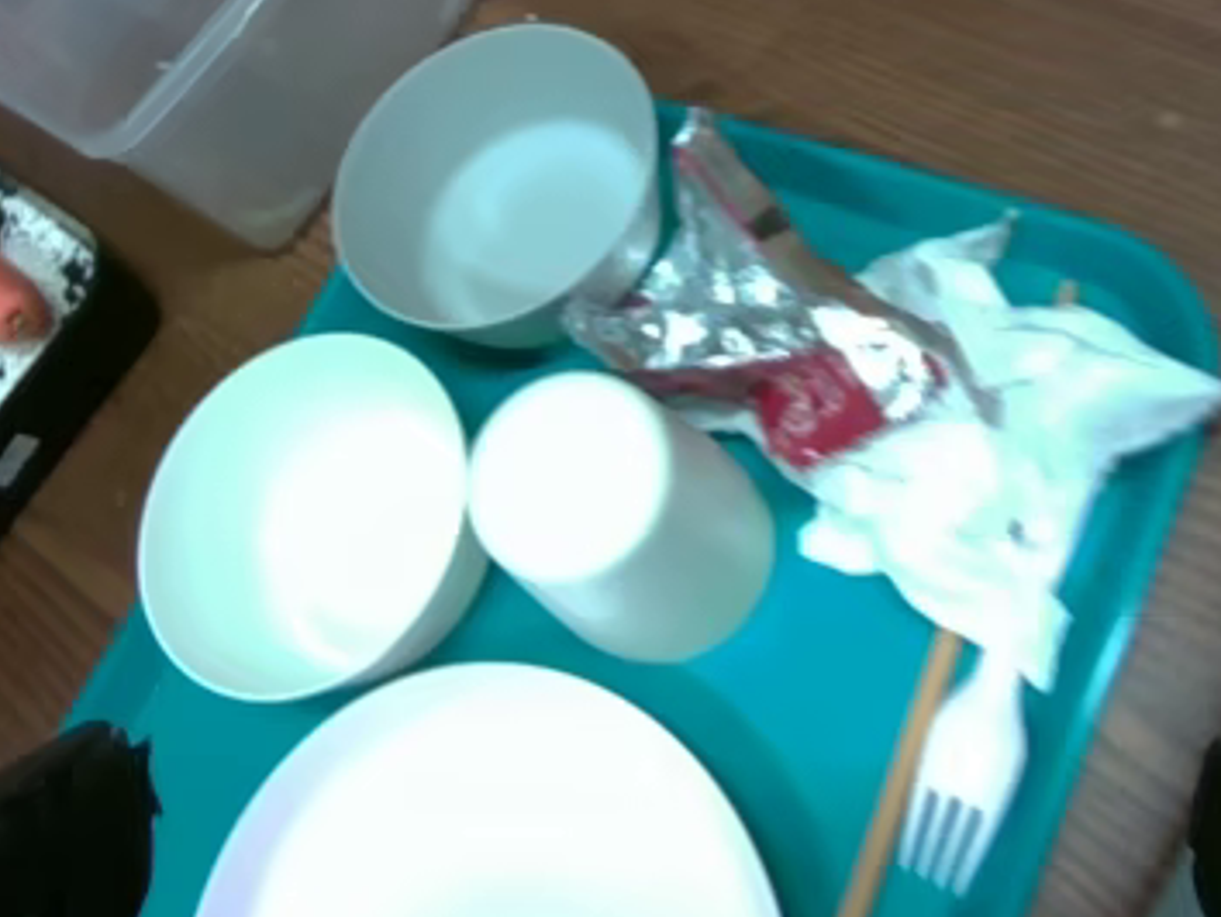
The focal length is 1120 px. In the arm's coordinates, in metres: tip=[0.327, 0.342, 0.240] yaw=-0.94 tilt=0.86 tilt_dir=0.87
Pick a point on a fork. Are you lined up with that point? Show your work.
Fork: pixel (960, 763)
Spot straight below the gripper: (909, 831)
Error right in the image ≈ 0.015 m
Error up in the image ≈ 0.017 m
Image right, in the arm's axes = (cos(yaw), sin(yaw)) = (cos(-0.94), sin(-0.94)) = (0.590, -0.808)
Image up, in the arm's axes = (-sin(yaw), cos(yaw)) = (0.808, 0.590)
Move = error right × image right + error up × image up = 0.015 × (0.590, -0.808) + 0.017 × (0.808, 0.590) = (0.023, -0.002) m
Target = tip + move = (0.327, 0.342) + (0.023, -0.002) = (0.350, 0.340) m
Distance to move = √(0.023² + (-0.002)²) = 0.023 m
Lined up (within 0.02 m)? 0.023 ≥ 0.02, so no
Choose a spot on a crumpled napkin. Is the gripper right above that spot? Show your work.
Crumpled napkin: pixel (1008, 436)
Spot straight below the gripper: (909, 831)
Error right in the image ≈ 0.038 m
Error up in the image ≈ 0.102 m
Image right, in the arm's axes = (cos(yaw), sin(yaw)) = (cos(-0.94), sin(-0.94)) = (0.590, -0.808)
Image up, in the arm's axes = (-sin(yaw), cos(yaw)) = (0.808, 0.590)
Move = error right × image right + error up × image up = 0.038 × (0.590, -0.808) + 0.102 × (0.808, 0.590) = (0.105, 0.029) m
Target = tip + move = (0.327, 0.342) + (0.105, 0.029) = (0.432, 0.371) m
Distance to move = √(0.105² + 0.029²) = 0.109 m
Lined up (within 0.02 m)? 0.109 ≥ 0.02, so no
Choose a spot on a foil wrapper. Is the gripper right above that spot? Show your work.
Foil wrapper: pixel (763, 329)
Spot straight below the gripper: (909, 831)
Error right in the image ≈ -0.026 m
Error up in the image ≈ 0.132 m
Image right, in the arm's axes = (cos(yaw), sin(yaw)) = (cos(-0.94), sin(-0.94)) = (0.590, -0.808)
Image up, in the arm's axes = (-sin(yaw), cos(yaw)) = (0.808, 0.590)
Move = error right × image right + error up × image up = -0.026 × (0.590, -0.808) + 0.132 × (0.808, 0.590) = (0.091, 0.099) m
Target = tip + move = (0.327, 0.342) + (0.091, 0.099) = (0.418, 0.441) m
Distance to move = √(0.091² + 0.099²) = 0.134 m
Lined up (within 0.02 m)? 0.134 ≥ 0.02, so no
